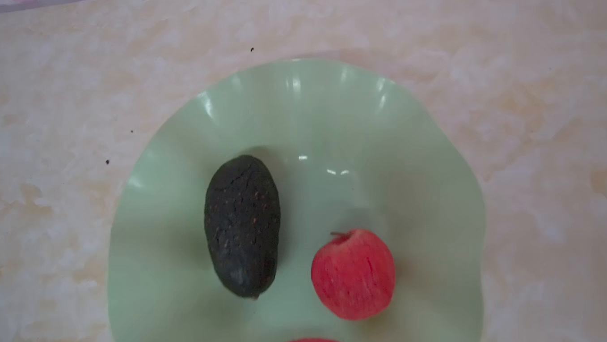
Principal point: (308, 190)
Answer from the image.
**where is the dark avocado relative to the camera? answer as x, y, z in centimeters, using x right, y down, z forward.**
(-4.4, 0.4, 19.7)

